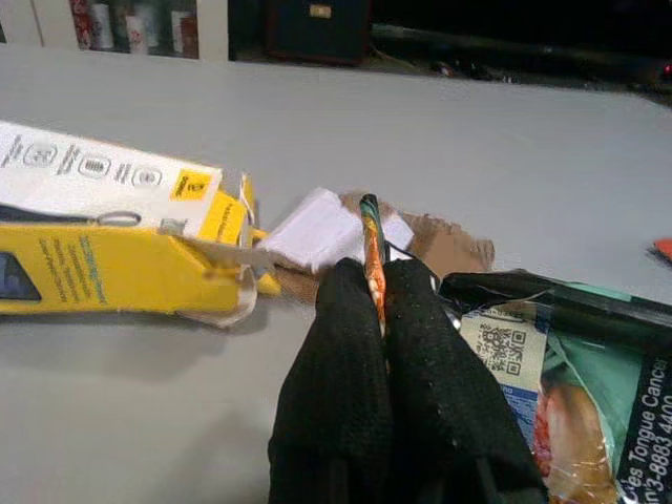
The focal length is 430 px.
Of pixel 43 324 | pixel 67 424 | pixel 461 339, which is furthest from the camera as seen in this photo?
pixel 43 324

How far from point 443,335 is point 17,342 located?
0.510ft

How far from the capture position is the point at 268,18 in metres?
0.929

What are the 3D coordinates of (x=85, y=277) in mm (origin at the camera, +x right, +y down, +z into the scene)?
(-85, 9, 144)

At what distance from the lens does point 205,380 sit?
14.9 centimetres

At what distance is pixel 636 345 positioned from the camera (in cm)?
9.3

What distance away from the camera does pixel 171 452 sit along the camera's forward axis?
0.127 meters

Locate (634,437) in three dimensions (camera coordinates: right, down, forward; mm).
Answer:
(66, 40, 90)

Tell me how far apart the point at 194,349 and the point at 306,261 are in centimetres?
6.0

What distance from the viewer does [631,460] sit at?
0.293ft

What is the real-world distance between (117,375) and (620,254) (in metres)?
0.275

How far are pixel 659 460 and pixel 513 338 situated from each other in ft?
0.123

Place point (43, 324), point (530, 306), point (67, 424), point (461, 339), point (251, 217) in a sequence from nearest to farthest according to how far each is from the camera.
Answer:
point (461, 339), point (530, 306), point (67, 424), point (43, 324), point (251, 217)

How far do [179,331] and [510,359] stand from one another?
4.78 inches

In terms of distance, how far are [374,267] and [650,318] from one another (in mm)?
63

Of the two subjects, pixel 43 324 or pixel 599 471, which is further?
pixel 43 324

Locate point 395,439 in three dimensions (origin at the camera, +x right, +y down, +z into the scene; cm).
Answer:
(0.9, 2.7, 6.0)

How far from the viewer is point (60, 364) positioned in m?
0.147

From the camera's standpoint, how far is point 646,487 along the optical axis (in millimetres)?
88

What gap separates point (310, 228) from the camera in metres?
0.210

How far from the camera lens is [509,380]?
0.326 ft

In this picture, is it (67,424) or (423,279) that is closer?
(423,279)
